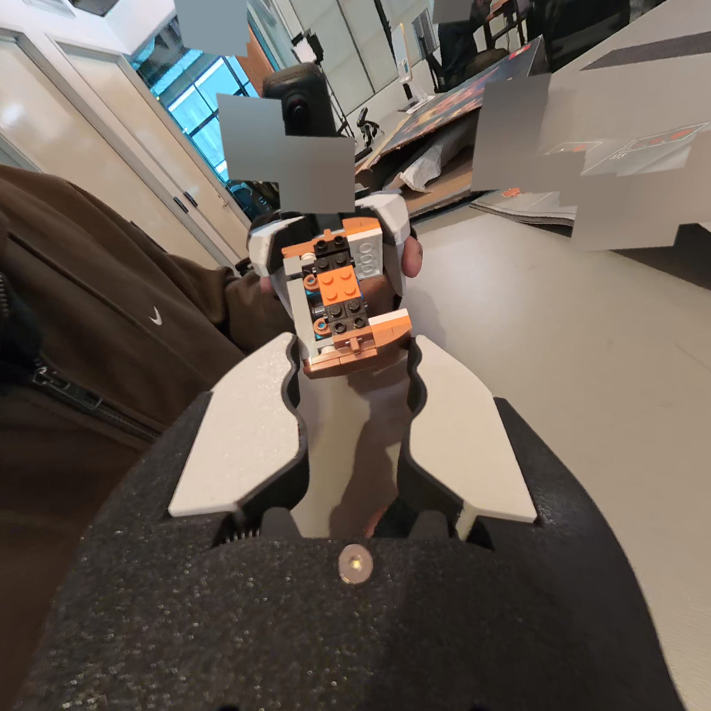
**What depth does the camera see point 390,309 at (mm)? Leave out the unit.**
194

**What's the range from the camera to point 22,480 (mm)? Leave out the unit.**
148

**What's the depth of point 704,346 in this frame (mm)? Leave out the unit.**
147

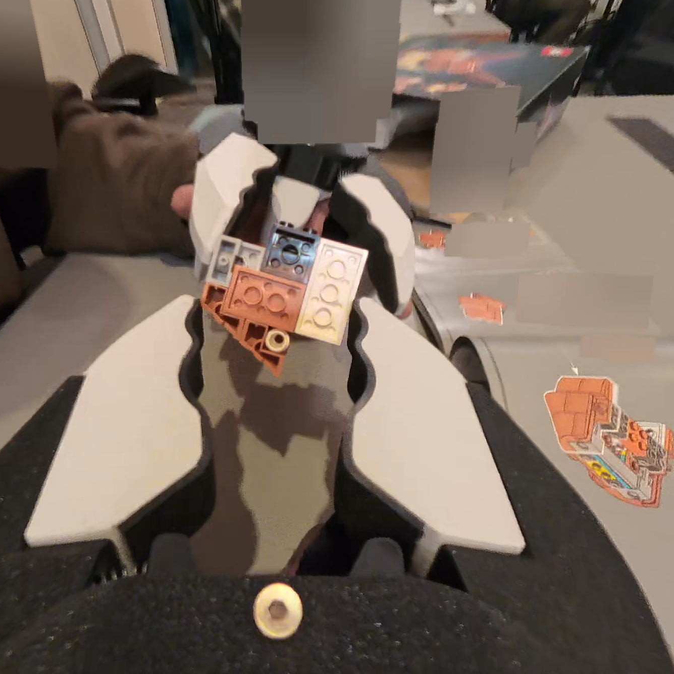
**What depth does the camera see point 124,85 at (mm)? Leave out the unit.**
426

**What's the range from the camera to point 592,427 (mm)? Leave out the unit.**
191

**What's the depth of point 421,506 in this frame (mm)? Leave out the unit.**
70

